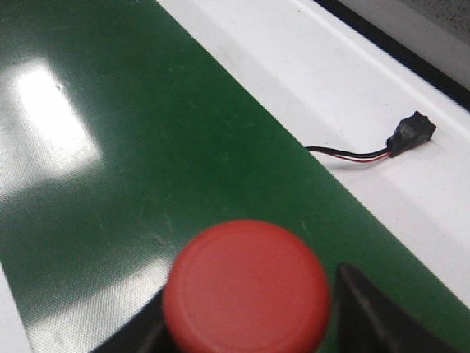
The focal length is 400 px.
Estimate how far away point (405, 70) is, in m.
0.36
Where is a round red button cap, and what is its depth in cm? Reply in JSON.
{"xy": [245, 296], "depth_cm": 8.2}
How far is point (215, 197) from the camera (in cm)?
19.6
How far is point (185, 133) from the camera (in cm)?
22.1
